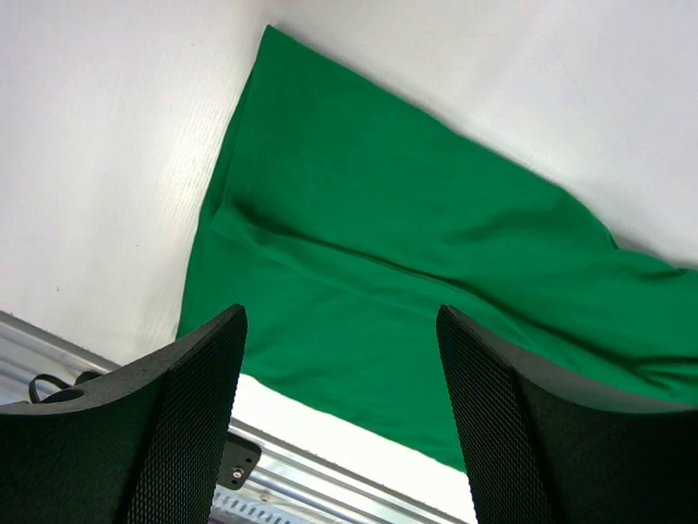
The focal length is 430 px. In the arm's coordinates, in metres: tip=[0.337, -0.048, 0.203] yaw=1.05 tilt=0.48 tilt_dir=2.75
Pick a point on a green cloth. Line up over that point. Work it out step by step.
Green cloth: at (354, 217)
Spot straight below the gripper: (358, 190)
Gap right in the picture ≈ -0.003 m
Gap up in the picture ≈ -0.021 m
Picture right, in the arm's axes = (cos(yaw), sin(yaw)) = (cos(1.05), sin(1.05)) = (0.498, 0.867)
Picture up, in the arm's axes = (-sin(yaw), cos(yaw)) = (-0.867, 0.498)
Move = gap right * picture right + gap up * picture up = -0.003 * (0.498, 0.867) + (-0.021) * (-0.867, 0.498) = (0.017, -0.013) m
New position = tip + move = (0.337, -0.048) + (0.017, -0.013) = (0.354, -0.061) m
Distance to move = sqrt(0.017^2 + (-0.013)^2) = 0.021 m
Already lined up (within 0.02 m)? 0.021 >= 0.02, so no
